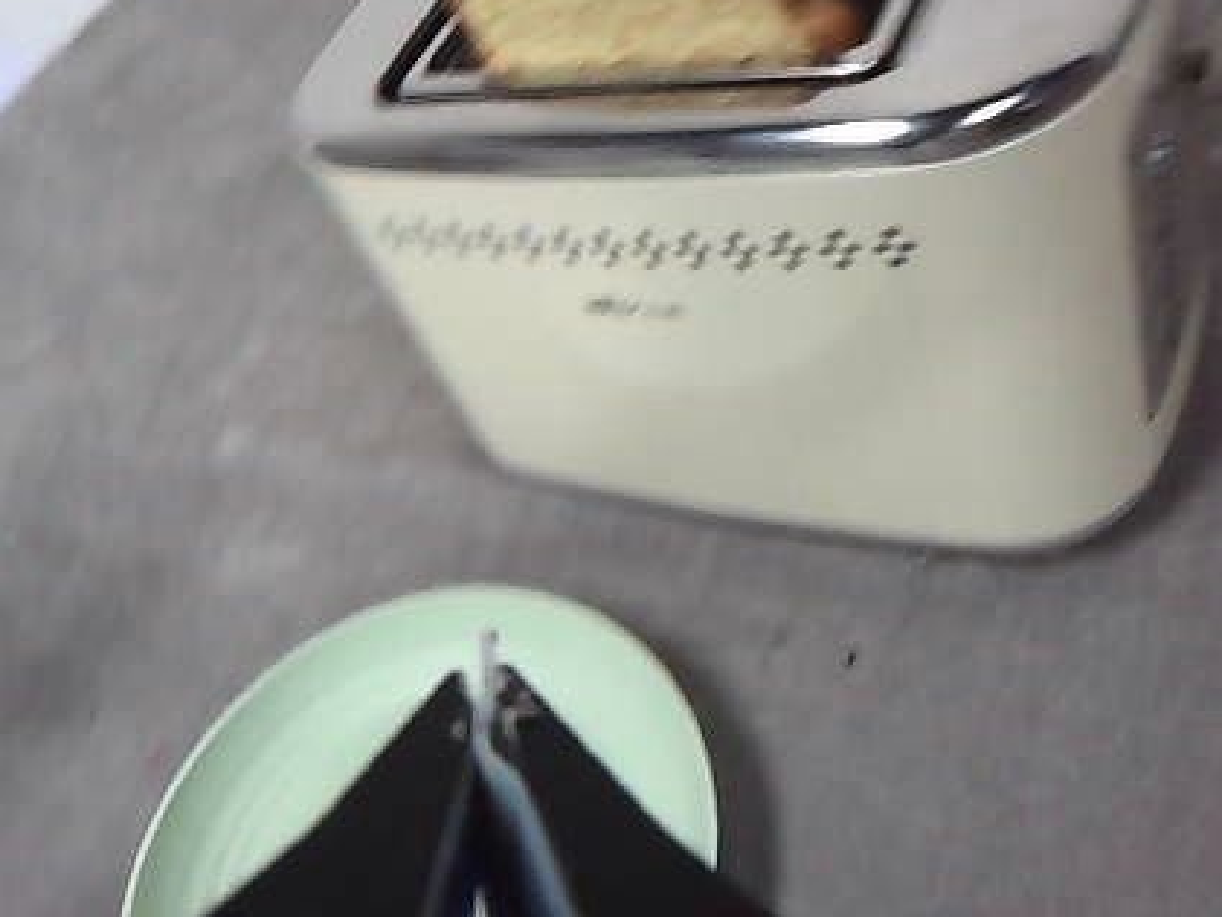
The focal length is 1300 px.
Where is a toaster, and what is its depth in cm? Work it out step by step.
Position in the image: (872, 294)
Endpoints: (333, 203), (1174, 166)
Size in the image = sqrt((1174 - 333)^2 + (203 - 166)^2) = 842 px
Actual size ≈ 23.6 cm
Distance from the camera = focal length * actual size / size in the image = 1300 * 23.6 / 842 = 36.4 cm
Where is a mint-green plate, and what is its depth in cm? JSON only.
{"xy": [309, 724], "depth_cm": 46.2}
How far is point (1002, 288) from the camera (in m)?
0.33
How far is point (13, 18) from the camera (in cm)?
115.8
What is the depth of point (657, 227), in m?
0.35
